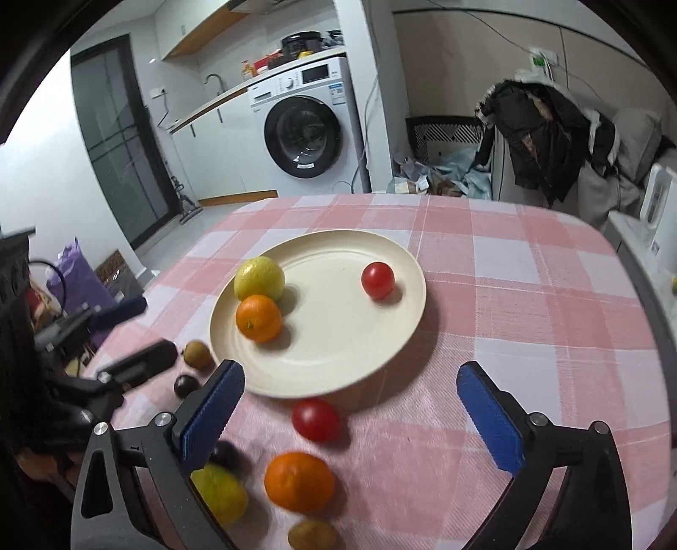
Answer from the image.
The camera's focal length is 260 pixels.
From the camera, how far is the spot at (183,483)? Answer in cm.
3.8cm
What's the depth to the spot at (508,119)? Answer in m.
0.638m
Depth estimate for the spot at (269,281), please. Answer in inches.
9.2in
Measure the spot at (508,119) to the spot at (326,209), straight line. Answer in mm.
802mm
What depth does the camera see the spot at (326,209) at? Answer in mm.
402mm
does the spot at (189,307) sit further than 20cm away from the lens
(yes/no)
Yes
